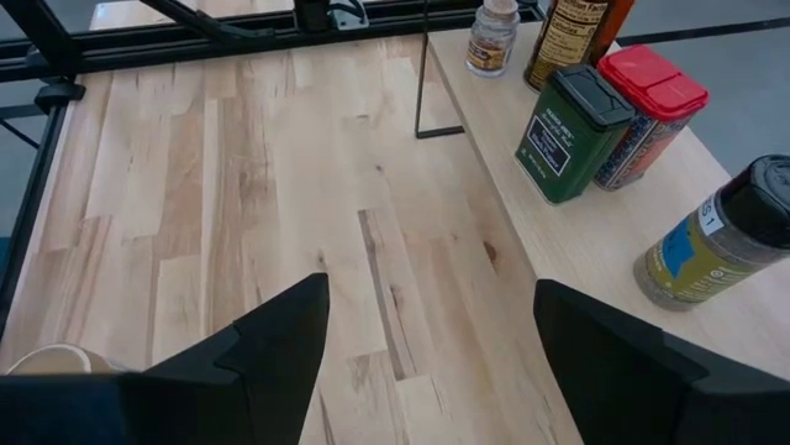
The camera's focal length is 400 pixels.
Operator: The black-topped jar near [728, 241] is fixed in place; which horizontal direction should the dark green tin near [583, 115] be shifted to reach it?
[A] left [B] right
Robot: [B]
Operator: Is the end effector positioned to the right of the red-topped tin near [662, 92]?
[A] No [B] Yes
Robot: [A]
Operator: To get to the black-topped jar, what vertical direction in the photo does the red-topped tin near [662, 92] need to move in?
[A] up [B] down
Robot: [B]
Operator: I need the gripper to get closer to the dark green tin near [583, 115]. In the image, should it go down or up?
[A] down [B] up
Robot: [B]
